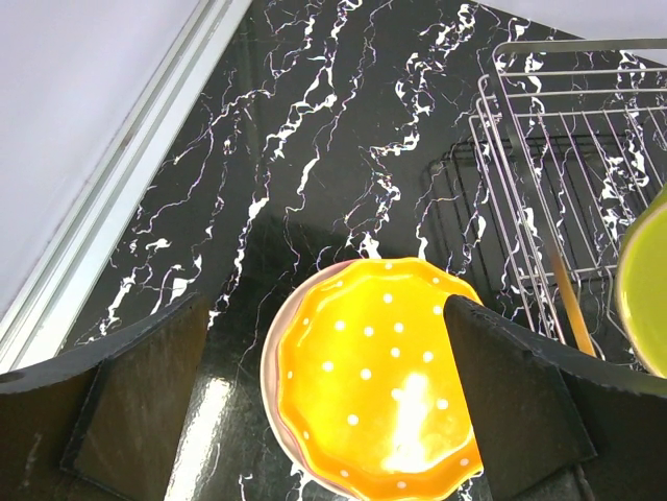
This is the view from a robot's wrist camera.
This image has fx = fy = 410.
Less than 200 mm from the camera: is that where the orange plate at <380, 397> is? no
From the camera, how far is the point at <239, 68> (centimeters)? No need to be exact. 48 cm
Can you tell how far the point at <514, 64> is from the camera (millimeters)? 530 mm
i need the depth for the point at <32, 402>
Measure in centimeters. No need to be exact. 6 cm
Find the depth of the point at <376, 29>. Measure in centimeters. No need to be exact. 52 cm
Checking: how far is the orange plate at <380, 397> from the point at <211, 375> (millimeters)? 151 mm
